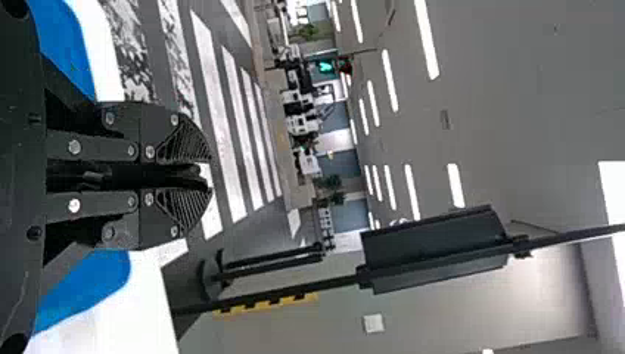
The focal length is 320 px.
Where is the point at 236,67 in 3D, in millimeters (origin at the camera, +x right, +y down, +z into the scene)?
(-1153, -1630, 4793)

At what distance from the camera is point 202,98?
3.092 meters

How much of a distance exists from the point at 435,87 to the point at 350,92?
7609 mm

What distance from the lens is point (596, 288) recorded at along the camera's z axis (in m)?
2.078

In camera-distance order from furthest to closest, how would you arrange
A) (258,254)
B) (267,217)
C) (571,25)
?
(267,217) → (258,254) → (571,25)

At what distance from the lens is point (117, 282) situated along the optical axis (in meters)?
0.336

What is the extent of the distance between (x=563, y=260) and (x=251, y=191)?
10.578 ft

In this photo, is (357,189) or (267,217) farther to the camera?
(357,189)

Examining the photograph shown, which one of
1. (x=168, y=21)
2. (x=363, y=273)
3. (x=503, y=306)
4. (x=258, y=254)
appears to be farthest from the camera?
(x=258, y=254)

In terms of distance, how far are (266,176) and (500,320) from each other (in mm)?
3815

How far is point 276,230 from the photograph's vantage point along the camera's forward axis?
5.035m

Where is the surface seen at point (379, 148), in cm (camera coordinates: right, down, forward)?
(177.2, -72.3, 854.2)

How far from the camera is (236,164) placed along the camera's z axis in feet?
12.157

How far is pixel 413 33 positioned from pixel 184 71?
3193 millimetres

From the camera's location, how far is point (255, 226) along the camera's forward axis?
3.884m

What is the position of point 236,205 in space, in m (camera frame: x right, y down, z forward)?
(-0.806, 0.321, 3.359)

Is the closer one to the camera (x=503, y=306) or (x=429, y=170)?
(x=503, y=306)

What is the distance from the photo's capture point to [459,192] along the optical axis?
156.50 inches

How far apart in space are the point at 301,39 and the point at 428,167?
7.994m

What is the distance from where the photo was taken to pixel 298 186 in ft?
21.790

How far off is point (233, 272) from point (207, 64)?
2.308 meters

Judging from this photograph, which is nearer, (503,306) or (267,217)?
(503,306)

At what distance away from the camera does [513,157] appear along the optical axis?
270.0 cm
